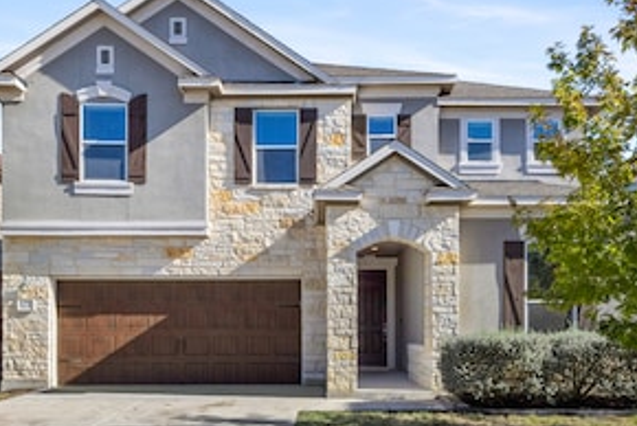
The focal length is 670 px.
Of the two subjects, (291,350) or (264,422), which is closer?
(264,422)

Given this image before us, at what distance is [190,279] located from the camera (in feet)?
49.4

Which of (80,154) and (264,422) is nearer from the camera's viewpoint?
(264,422)

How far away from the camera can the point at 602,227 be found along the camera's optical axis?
600 cm

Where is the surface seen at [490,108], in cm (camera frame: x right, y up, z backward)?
(441, 258, -1756)

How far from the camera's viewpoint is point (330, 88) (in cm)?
1557

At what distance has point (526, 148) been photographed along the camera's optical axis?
17.5 meters

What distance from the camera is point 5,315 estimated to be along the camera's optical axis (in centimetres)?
1471

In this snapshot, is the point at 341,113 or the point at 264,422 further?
the point at 341,113

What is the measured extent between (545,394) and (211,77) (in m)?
9.50

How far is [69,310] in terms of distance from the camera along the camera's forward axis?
1519 cm

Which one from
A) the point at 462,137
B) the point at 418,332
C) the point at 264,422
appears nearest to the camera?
the point at 264,422

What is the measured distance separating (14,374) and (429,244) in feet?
31.2

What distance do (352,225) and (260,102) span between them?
168 inches

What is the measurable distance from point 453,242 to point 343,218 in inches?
86.6

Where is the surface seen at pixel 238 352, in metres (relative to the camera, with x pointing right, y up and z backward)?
(-1.83, -3.21, -15.03)

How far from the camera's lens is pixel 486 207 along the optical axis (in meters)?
14.5

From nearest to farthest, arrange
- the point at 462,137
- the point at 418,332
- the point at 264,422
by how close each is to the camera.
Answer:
the point at 264,422
the point at 418,332
the point at 462,137

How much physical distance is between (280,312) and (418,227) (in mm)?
4057

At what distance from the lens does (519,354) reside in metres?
10.5

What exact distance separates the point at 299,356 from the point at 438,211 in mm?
4686

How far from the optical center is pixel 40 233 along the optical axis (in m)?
14.7

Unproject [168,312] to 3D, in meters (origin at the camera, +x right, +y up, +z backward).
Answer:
(-3.42, -2.31, -15.12)
